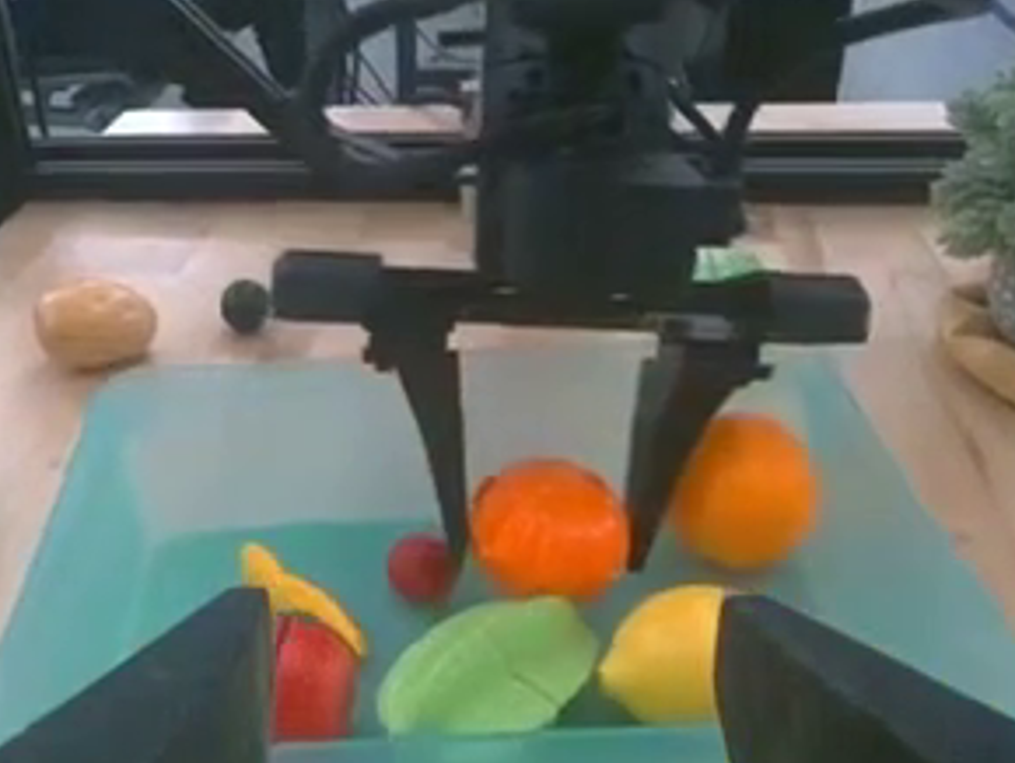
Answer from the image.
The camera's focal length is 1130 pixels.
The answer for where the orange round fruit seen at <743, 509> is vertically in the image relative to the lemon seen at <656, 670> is up.
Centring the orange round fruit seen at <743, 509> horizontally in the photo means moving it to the left.
